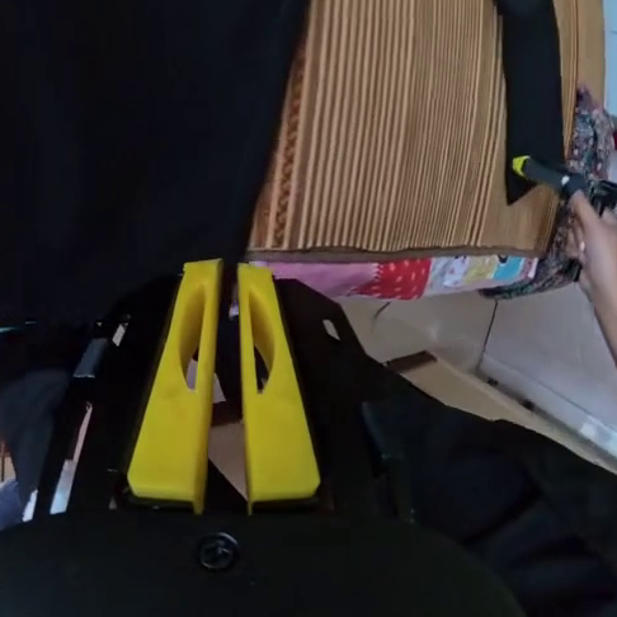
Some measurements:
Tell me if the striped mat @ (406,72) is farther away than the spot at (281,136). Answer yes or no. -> Yes.
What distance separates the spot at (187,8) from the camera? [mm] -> 135 mm.
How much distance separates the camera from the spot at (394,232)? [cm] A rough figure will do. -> 30 cm.
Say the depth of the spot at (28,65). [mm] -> 102 mm.
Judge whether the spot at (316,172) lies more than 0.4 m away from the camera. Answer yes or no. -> No.
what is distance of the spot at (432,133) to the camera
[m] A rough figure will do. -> 0.29 m.
